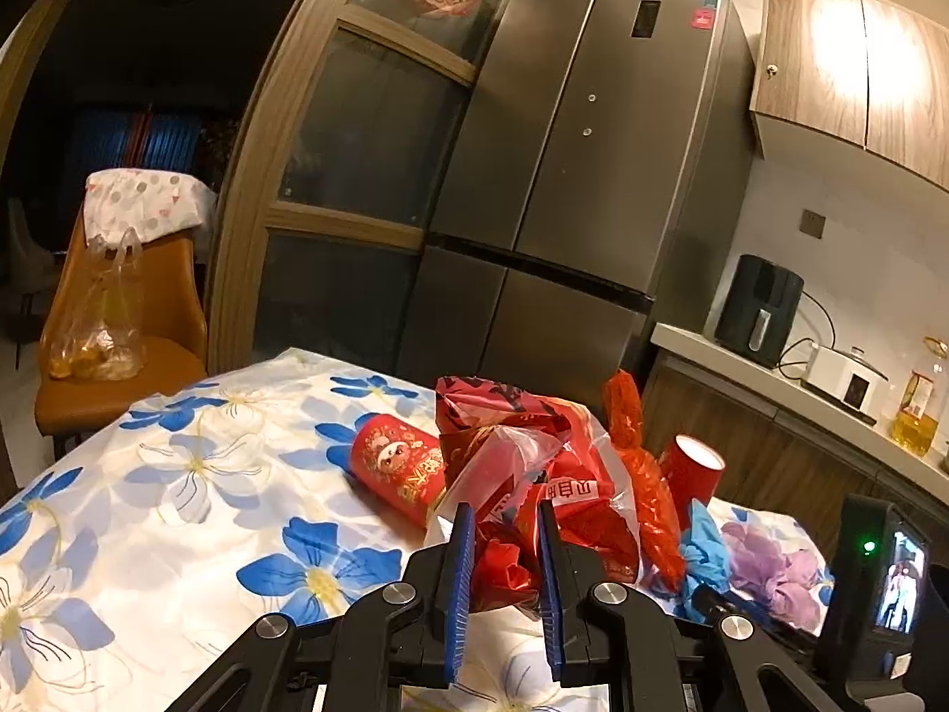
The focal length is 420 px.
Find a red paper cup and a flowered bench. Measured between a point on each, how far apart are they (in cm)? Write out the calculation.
Red paper cup: at (398, 467), depth ≈ 25.4 cm
Flowered bench: at (169, 525), depth ≈ 17.4 cm
Gap in the image plane ≈ 12.8 cm
Depth gap = 25.4 - 17.4 = 8.0 cm
Total distance = √(gap in the image plane² + depth gap²) = √(12.8² + 8.0²) = 15.1 cm
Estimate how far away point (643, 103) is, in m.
0.709
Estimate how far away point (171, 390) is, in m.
0.648
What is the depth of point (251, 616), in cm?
15.2
